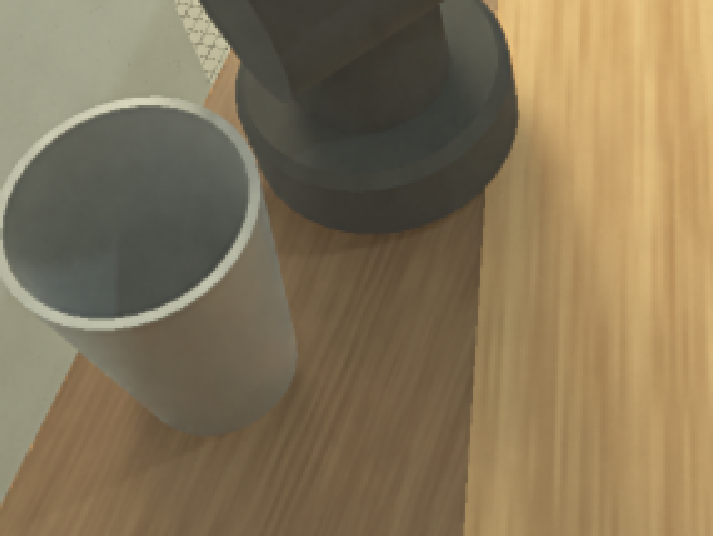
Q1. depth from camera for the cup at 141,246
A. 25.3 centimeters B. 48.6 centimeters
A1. B. 48.6 centimeters

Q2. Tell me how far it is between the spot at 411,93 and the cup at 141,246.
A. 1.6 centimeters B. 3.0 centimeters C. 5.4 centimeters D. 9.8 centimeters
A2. D. 9.8 centimeters

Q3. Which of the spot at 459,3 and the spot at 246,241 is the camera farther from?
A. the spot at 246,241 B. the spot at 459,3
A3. B. the spot at 459,3

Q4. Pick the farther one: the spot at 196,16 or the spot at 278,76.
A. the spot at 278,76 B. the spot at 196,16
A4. B. the spot at 196,16

